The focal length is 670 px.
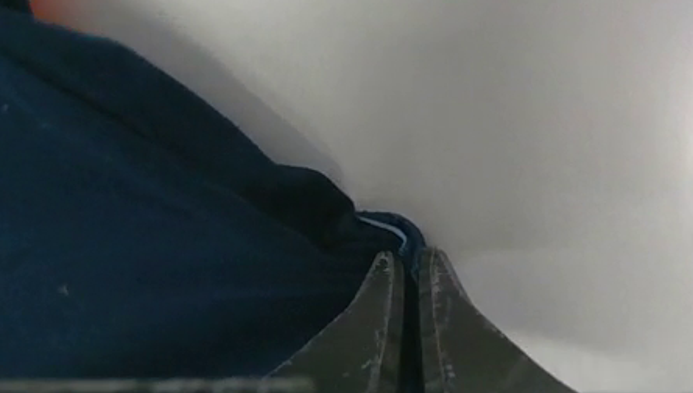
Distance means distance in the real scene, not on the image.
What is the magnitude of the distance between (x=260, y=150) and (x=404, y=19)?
4.4 cm

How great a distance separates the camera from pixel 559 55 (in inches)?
4.93

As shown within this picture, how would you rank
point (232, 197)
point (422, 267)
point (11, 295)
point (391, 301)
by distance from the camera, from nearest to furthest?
point (391, 301) < point (422, 267) < point (232, 197) < point (11, 295)

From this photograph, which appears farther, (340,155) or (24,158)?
(24,158)

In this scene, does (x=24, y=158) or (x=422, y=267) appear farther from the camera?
(x=24, y=158)

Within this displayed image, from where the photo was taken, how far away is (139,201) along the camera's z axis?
0.165 metres

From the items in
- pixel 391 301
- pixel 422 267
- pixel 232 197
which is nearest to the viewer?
pixel 391 301

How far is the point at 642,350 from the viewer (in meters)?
0.135

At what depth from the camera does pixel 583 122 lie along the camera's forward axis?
127 mm

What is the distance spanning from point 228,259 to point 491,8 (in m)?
0.083

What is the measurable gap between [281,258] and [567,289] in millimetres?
65

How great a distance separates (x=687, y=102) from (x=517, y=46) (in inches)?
1.35

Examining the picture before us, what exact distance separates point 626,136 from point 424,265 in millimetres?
47

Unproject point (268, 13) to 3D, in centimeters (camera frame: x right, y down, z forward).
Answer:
(-1.7, -4.0, 14.4)

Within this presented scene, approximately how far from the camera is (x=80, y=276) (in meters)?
0.175

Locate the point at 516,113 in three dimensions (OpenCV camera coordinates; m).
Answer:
(0.034, -0.017, 0.131)

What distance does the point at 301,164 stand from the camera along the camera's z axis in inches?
5.93

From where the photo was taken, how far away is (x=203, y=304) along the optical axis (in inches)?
6.51

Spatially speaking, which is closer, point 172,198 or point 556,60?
point 556,60

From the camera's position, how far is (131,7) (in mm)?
155

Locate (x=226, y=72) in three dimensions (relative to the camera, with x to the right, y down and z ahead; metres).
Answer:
(-0.027, -0.028, 0.151)

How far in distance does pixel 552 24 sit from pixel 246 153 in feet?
0.239

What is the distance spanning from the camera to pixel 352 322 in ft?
0.328
